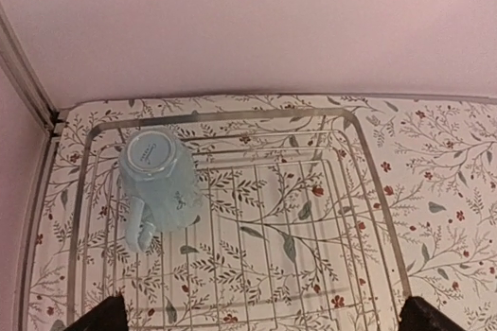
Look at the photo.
**Bucketing x into two bins where bin 0 is the right half, which does the light blue mug fall in, column 1 or column 0?**
Column 1

**If the gripper swept sideways toward the light blue mug, which of its sides, left or right, would the gripper reach last, as seen from the camera?**
Left

